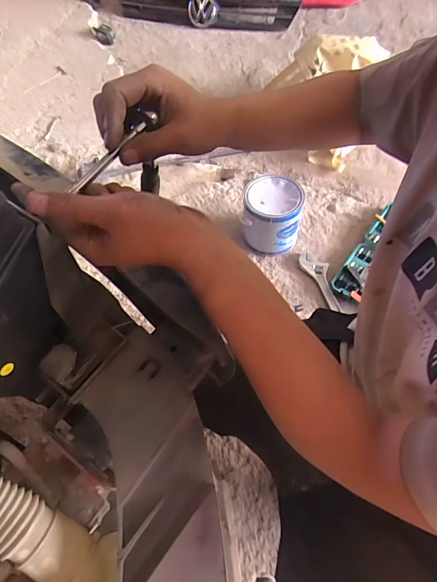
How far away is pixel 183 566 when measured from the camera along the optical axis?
0.241 m

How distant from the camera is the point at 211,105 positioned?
340 mm

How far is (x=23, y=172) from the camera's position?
0.556 meters

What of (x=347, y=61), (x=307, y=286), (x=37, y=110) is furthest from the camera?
(x=37, y=110)

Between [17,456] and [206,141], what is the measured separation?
0.323m

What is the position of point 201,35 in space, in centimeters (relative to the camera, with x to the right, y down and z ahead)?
(-7.6, -114.7, 164.9)

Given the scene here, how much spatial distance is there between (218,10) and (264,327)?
1901mm

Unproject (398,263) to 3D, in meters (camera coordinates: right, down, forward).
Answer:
(0.188, -0.029, 0.385)

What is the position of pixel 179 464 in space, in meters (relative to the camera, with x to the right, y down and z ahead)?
(-0.030, 0.133, 0.283)

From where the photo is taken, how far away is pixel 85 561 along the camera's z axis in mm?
265

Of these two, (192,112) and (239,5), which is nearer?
(192,112)

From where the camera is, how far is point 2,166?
0.550 meters

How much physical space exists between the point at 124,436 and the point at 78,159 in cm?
120.3

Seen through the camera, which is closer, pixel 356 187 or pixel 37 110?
pixel 356 187

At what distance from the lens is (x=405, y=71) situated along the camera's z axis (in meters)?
0.353

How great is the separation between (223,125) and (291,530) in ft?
1.713

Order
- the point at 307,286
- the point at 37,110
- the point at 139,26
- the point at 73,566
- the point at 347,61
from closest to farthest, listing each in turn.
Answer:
the point at 73,566
the point at 307,286
the point at 347,61
the point at 37,110
the point at 139,26

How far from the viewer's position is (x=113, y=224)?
27.1 centimetres

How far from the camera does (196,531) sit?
25.1 cm

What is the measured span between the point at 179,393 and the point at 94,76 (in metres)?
1.589

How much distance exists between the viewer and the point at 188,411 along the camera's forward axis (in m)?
0.300

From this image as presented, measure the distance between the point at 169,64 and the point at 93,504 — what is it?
5.686ft
